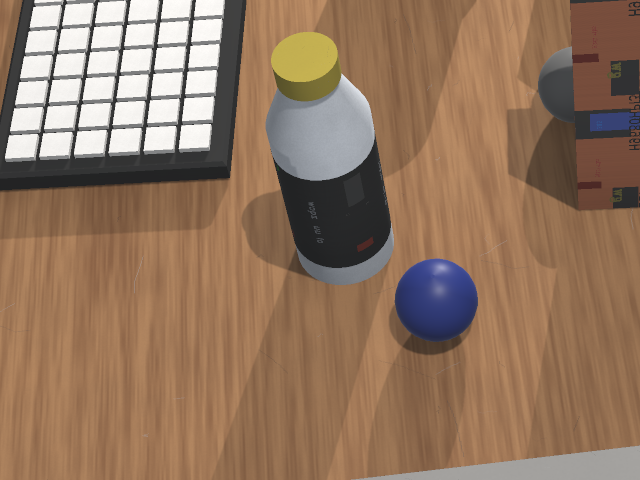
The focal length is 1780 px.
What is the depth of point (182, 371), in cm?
87.3
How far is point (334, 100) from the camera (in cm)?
79.9
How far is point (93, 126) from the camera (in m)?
0.95
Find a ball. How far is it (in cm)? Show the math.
Position in the image: (436, 300)
Opposite edges: (395, 300), (477, 300)
Size in pixels = 477 - 395 = 82 px
Physical size ≈ 3.9 cm
Depth = focal length * physical size / size in pixels = 1780 * 3.9 / 82 = 84.7 cm
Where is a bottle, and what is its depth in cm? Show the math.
Position in the image: (327, 163)
Opposite edges: (276, 170), (376, 145)
Size in pixels = sqrt((376 - 276)^2 + (170 - 145)^2) = 103 px
Physical size ≈ 4.8 cm
Depth = focal length * physical size / size in pixels = 1780 * 4.8 / 103 = 83.0 cm
